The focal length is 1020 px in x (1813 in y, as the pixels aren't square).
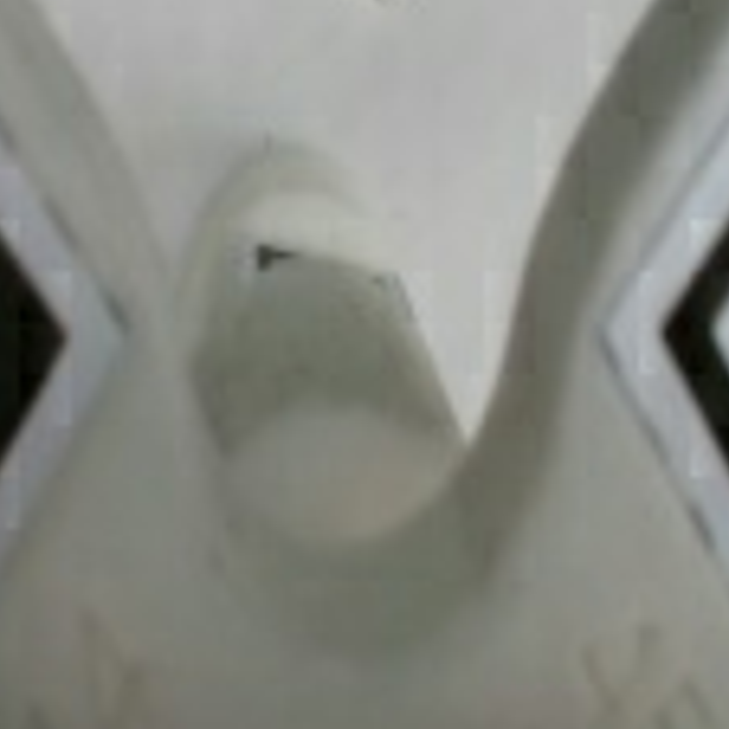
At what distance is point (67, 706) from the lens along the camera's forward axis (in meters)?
0.064

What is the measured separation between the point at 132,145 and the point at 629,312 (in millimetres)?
137

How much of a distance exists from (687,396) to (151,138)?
137mm

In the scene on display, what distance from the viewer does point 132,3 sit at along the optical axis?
0.181 metres

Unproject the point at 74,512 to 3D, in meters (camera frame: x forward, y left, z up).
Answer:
(0.061, 0.018, -0.005)

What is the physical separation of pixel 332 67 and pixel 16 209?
0.438 feet

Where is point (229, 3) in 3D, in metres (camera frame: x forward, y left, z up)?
(0.183, 0.025, 0.037)

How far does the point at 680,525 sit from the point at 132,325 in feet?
0.113

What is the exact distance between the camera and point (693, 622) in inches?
2.63

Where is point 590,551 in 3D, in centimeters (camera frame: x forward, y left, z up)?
(6.5, -1.4, -0.7)

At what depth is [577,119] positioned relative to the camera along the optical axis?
7.65 inches

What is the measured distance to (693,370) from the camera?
0.207ft

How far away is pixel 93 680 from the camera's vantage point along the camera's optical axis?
6.4 centimetres

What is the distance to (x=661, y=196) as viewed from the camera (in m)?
0.062

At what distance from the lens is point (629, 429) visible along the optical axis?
6.4 cm

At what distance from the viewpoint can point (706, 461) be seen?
64 mm

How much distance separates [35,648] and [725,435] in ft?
0.142
